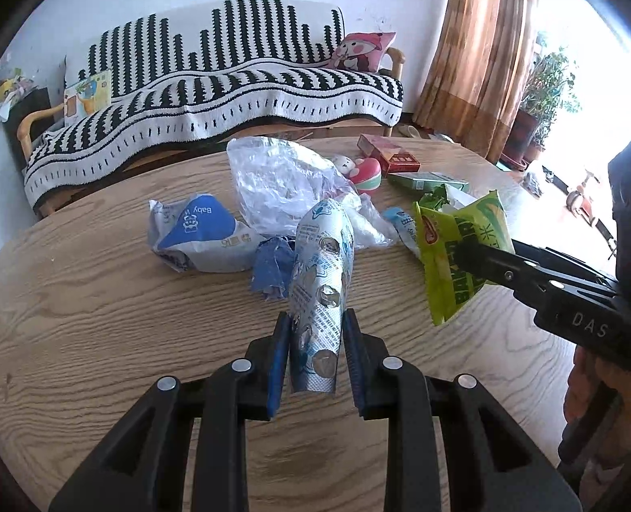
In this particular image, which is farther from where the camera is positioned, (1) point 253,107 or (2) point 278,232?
(1) point 253,107

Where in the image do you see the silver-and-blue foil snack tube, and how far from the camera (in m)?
(322,293), 0.107 m

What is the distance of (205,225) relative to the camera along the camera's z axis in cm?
16.5

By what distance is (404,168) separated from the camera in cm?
30.1

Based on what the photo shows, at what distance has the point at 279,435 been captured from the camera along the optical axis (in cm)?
11.7

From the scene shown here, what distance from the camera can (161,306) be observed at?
0.163 meters

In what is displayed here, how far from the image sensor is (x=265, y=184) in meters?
0.144

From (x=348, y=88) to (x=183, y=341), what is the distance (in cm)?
97.1

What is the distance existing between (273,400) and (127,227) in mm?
254

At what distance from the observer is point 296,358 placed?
9.3 centimetres

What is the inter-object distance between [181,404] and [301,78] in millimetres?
950

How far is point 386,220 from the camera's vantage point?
0.719ft

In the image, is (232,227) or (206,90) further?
(206,90)

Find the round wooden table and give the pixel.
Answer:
[91,318]

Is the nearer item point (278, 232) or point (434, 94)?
point (278, 232)

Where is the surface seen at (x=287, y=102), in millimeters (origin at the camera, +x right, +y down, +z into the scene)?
(-95, -527, 731)

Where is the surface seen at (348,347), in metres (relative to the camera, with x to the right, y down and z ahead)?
(0.013, 0.036, 0.094)

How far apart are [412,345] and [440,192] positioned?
0.169m

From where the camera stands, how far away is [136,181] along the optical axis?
272 millimetres
